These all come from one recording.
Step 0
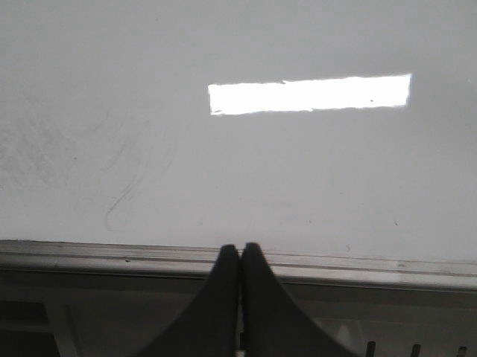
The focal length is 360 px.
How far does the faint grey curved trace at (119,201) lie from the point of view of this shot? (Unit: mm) 291 millimeters
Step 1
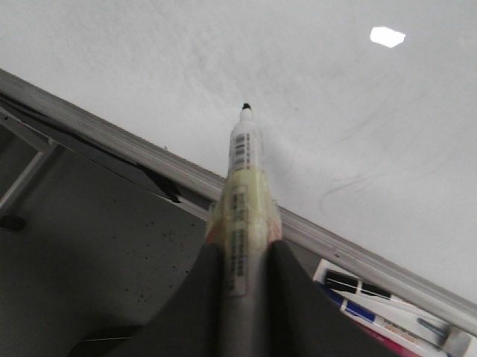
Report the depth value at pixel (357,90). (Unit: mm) 195 millimeters
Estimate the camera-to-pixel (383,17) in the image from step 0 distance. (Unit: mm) 295 millimeters
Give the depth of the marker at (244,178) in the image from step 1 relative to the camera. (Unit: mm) 132 millimeters
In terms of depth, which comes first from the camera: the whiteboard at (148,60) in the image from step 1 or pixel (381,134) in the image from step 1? pixel (381,134) in the image from step 1
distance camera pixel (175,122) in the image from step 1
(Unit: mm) 257 millimeters
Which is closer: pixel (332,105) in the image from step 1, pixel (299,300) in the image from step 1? pixel (299,300) in the image from step 1
